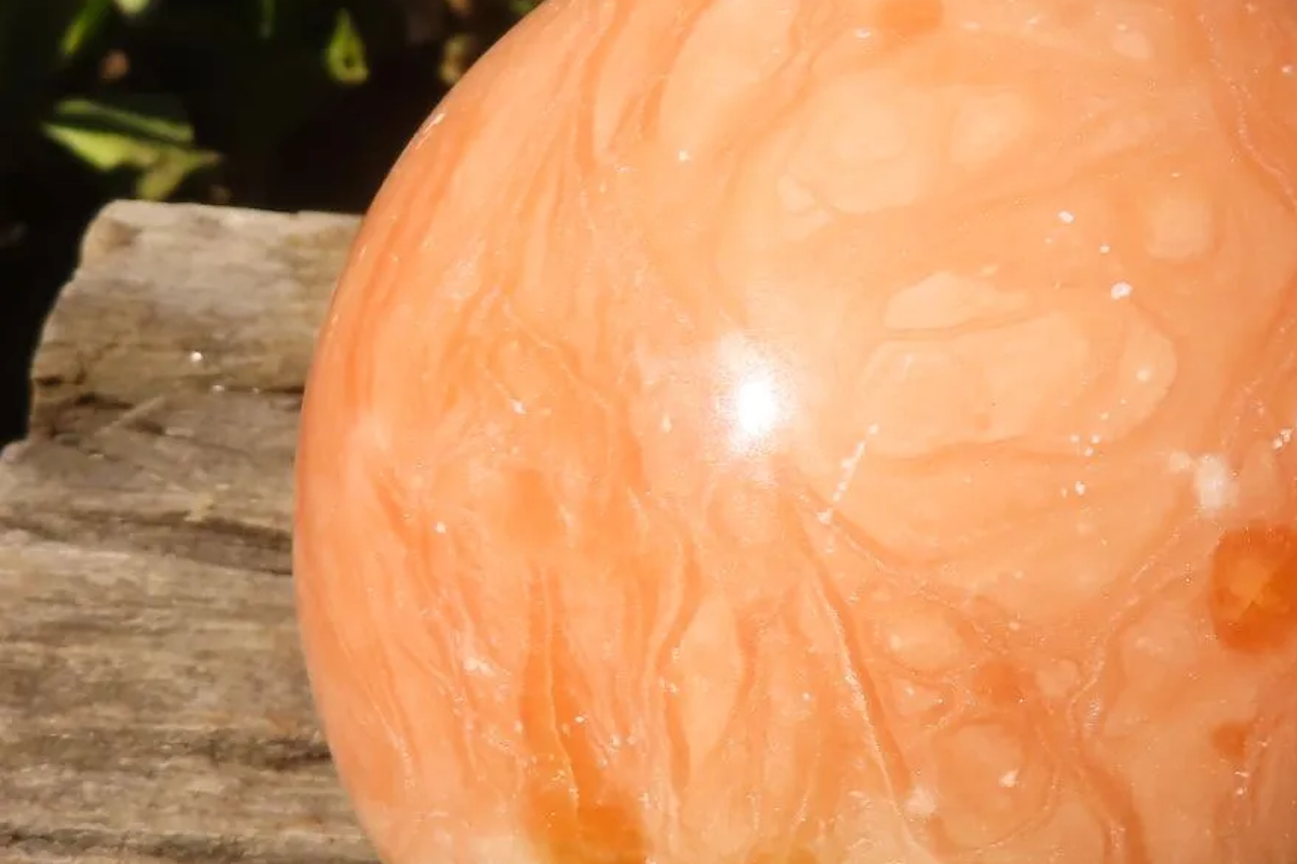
[request] I'd like the distance from the camera to the polished stone sphere seen at <952, 516>. [meters]
[reply] 0.216 meters
[request] What distance separates the green leaf seen at <132, 141> from the camera (meters)?
[reply] 0.426 meters
[request] Report the point-to-point distance between the green leaf seen at <132, 141> and the polished stone sphere seen at <952, 516>. [meters]
[reply] 0.253 meters
